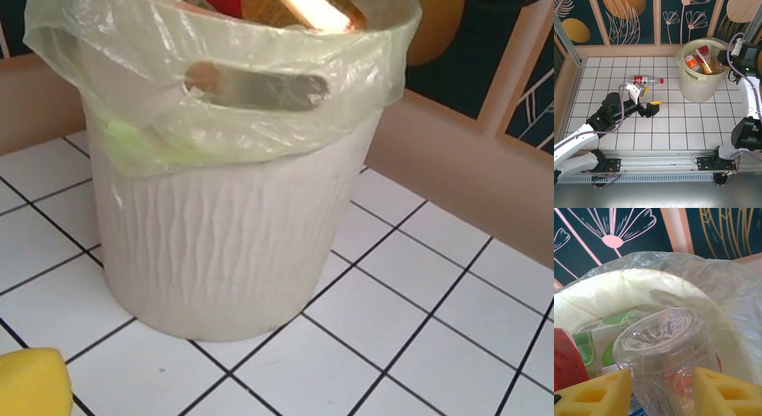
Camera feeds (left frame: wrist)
Tell me the distance from the viewpoint to the liner at <97, 58>.
A: 7.3in B: 12.2in
Answer:
B
How much distance separates the camera from the surface at <394, 42>?
A: 13.1in B: 6.1in C: 19.2in D: 8.9in
Answer:
A
i need the depth for the surface at <330, 396>
A: 39.2in B: 57.7in C: 26.7in D: 18.2in
Answer:
D
Distance from the liner at <97, 58> to the surface at <485, 276>?
A: 13.3in B: 19.6in
Answer:
B
What distance is the surface at <543, 205> from the camera at?
A: 58.4in B: 27.2in
Answer:
B
Along the viewing direction, how far away is the surface at <485, 276>?
A: 11.4in B: 52.1in C: 24.4in D: 5.3in
Answer:
C
Which has the larger depth value, the surface at <218, 261> or the surface at <10, 235>?
A: the surface at <10, 235> B: the surface at <218, 261>
Answer:
A
I'd like the distance from the camera to the surface at <223, 349>.
A: 10.2in B: 19.1in
Answer:
B
